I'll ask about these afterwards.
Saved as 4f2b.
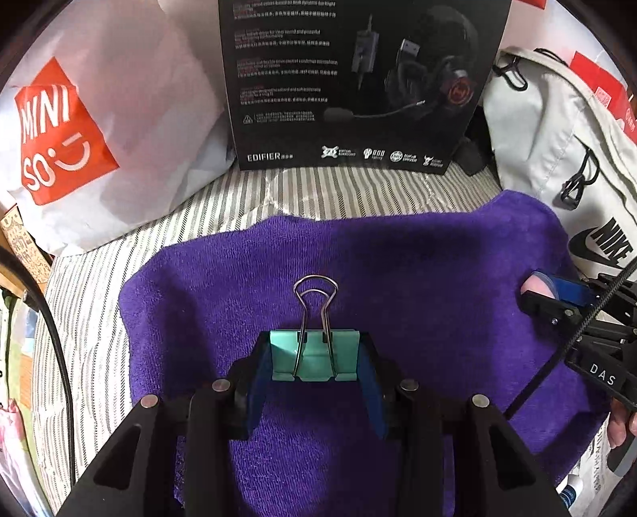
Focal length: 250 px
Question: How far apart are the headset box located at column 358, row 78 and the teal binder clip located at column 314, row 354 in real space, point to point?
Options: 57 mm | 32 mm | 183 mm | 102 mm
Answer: 183 mm

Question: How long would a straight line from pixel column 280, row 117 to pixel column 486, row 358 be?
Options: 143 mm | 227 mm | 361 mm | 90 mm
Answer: 227 mm

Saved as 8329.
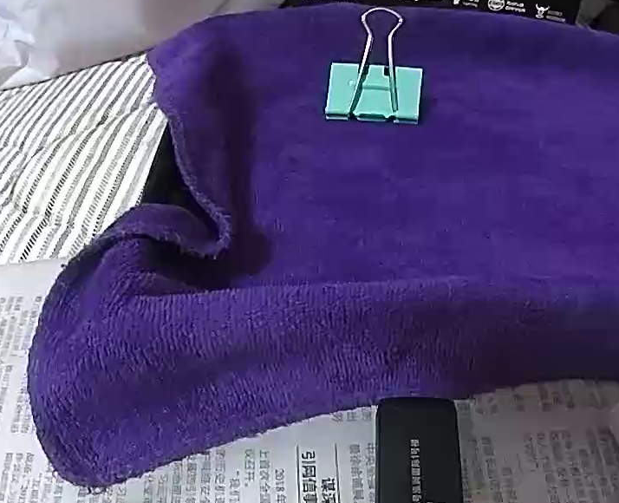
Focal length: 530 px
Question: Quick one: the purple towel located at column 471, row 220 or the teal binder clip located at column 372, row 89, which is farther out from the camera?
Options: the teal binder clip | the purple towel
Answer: the teal binder clip

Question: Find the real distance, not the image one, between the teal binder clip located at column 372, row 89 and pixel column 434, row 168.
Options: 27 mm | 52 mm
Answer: 52 mm

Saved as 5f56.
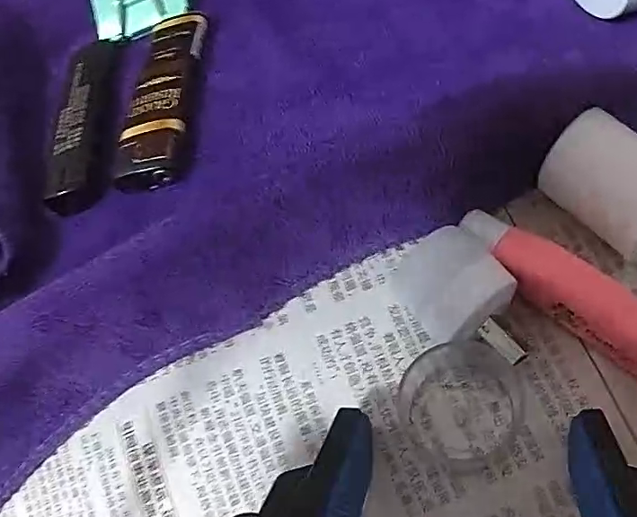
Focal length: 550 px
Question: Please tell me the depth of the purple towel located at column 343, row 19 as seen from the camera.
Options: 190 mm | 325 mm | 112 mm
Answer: 190 mm

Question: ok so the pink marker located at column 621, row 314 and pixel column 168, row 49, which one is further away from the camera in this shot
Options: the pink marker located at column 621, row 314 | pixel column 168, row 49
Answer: pixel column 168, row 49

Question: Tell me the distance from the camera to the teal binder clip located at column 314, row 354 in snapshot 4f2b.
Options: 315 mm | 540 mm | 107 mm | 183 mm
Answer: 107 mm

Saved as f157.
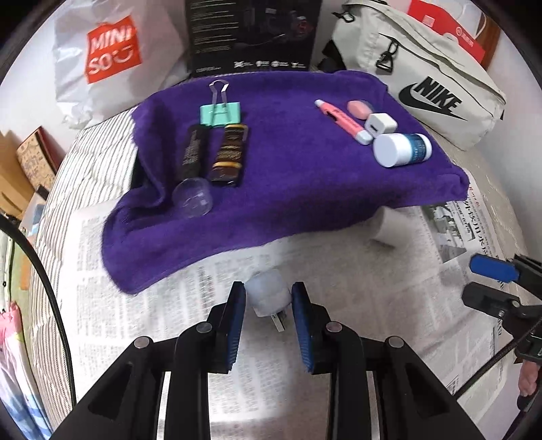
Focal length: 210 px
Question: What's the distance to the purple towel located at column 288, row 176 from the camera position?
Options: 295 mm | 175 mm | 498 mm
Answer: 175 mm

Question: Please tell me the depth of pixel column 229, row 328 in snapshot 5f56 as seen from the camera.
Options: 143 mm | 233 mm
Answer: 143 mm

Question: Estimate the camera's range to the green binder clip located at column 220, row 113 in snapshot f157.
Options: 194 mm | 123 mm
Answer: 194 mm

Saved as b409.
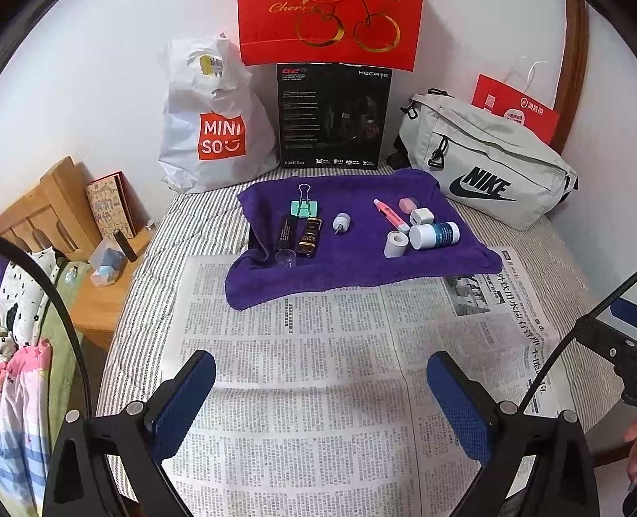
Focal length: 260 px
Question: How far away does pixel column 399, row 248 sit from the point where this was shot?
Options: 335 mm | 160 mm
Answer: 335 mm

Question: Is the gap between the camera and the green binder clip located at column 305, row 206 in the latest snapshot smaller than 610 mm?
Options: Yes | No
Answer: Yes

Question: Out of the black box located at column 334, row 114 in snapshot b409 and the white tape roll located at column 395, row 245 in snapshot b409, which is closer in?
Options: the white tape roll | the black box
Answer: the white tape roll

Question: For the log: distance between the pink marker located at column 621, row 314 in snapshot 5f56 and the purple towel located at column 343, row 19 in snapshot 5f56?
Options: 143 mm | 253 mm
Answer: 143 mm

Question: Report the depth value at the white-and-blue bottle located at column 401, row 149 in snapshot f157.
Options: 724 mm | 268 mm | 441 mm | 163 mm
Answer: 163 mm

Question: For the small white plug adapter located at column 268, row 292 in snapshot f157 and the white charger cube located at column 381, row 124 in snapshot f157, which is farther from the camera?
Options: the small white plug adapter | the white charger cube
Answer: the white charger cube

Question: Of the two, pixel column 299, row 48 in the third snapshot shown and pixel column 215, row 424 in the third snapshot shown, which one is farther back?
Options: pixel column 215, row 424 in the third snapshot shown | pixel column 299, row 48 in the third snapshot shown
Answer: pixel column 299, row 48 in the third snapshot shown

